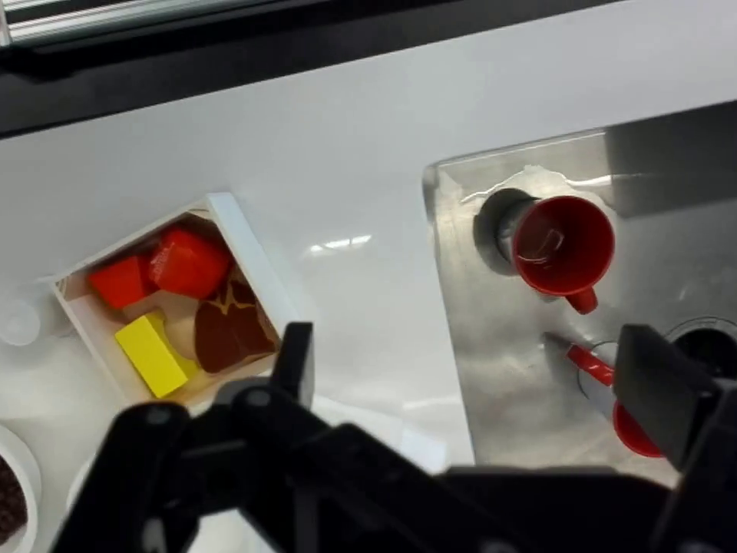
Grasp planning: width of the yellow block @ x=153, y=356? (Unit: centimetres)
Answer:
3.3
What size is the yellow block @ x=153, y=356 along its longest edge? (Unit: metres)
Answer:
0.062
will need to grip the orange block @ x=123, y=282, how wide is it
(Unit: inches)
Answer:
1.6
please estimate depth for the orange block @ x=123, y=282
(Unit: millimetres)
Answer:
411
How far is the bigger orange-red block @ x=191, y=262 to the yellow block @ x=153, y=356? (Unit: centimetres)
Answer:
8.4
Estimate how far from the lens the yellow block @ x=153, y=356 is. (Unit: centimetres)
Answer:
42.3
